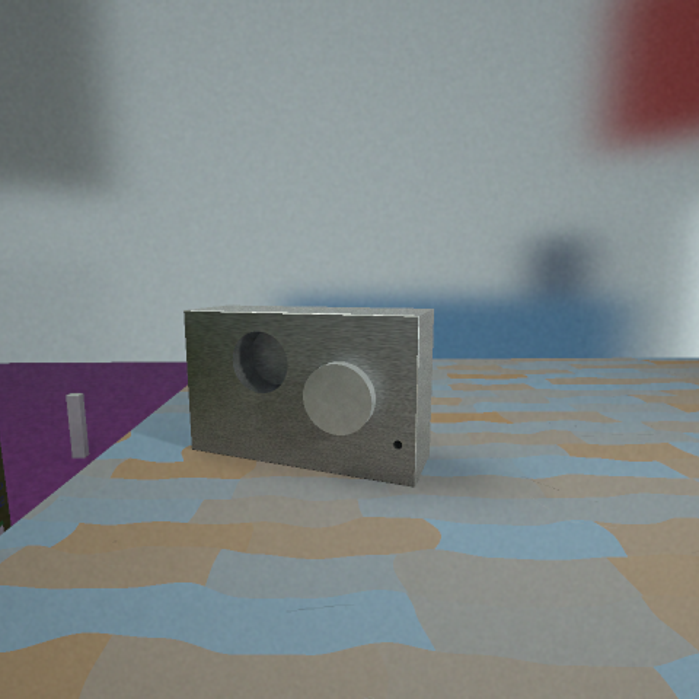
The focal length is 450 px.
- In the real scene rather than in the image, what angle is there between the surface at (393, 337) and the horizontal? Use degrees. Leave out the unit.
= 90
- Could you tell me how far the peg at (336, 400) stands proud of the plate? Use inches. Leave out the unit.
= 0.3
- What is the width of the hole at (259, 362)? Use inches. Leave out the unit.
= 1.6
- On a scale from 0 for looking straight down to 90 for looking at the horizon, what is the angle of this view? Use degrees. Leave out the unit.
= 81
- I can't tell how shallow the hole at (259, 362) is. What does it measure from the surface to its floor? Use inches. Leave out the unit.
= 1.0
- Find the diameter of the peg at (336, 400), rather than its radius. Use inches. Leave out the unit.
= 1.7
